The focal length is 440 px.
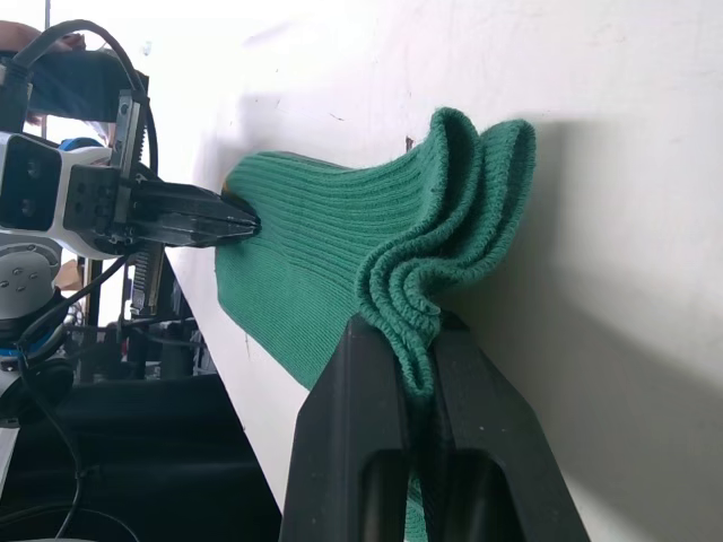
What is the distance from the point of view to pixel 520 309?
8.9 cm

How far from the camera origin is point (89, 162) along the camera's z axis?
232 millimetres

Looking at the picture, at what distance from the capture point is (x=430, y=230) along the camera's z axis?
8.7 centimetres

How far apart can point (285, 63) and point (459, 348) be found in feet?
0.599

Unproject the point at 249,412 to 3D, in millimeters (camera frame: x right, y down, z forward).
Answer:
(-57, 74, 232)

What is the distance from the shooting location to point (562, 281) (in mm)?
84

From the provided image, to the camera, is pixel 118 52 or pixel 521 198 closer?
pixel 521 198

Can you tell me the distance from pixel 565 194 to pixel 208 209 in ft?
0.586

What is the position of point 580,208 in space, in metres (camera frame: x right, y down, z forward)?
(0.042, -0.012, 0.082)

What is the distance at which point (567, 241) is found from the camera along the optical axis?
0.274ft

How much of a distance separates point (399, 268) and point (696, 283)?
4.7 cm

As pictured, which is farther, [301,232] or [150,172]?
[150,172]

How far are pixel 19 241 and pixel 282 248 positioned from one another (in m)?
0.233

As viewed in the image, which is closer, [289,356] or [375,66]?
[375,66]

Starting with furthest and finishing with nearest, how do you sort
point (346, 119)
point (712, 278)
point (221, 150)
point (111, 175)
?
point (221, 150)
point (111, 175)
point (346, 119)
point (712, 278)

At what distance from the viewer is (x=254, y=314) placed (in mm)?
206

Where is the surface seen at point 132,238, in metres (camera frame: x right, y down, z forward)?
(-0.119, -0.017, 0.232)

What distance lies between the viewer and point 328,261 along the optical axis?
149mm

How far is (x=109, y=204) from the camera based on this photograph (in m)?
0.222

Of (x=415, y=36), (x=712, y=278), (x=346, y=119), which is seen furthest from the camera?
(x=346, y=119)

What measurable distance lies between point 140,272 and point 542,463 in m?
0.253

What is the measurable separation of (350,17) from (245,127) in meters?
0.117

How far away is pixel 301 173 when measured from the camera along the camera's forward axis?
0.556 feet
